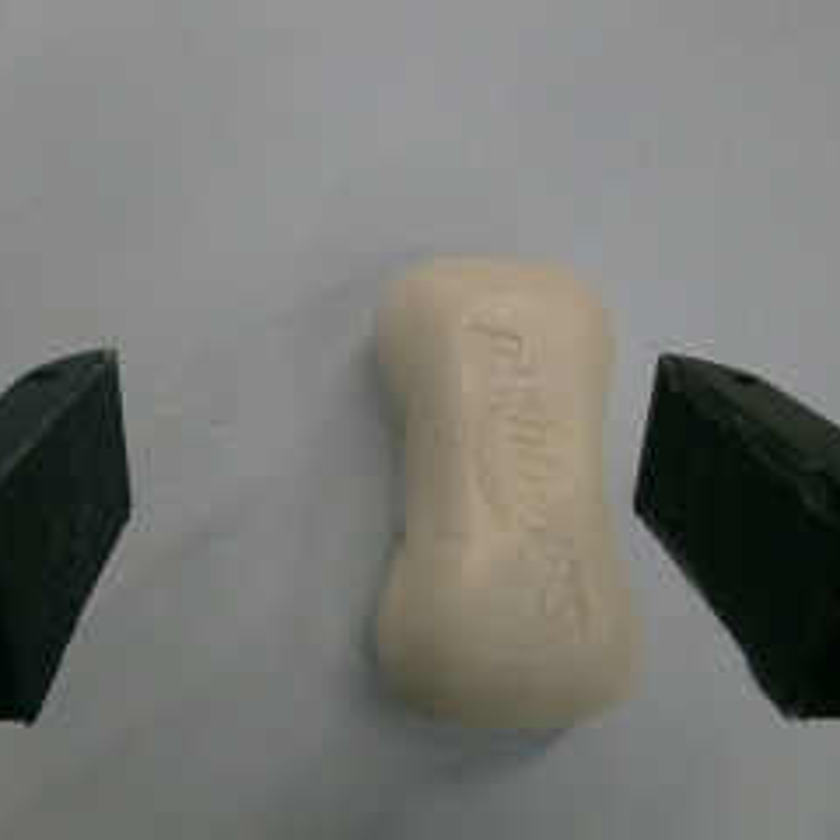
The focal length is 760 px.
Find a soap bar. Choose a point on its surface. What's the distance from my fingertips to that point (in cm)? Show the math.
Where the fingertips would meet: pixel (369, 387), depth ≈ 10.8 cm
Soap bar: pixel (509, 638), depth ≈ 13.4 cm
Forward = object depth − fingertip depth = 13.4 − 10.8 = 2.6 cm
Right of the fingertips ≈ 2.6 cm
Down from the fingertips ≈ 4.3 cm
Distance = √(forward² + right² + down²) = √(2.6² + 2.6² + 4.3²) = 5.7 cm
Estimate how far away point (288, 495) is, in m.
0.166
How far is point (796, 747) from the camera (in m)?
0.168
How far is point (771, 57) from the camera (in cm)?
20.8
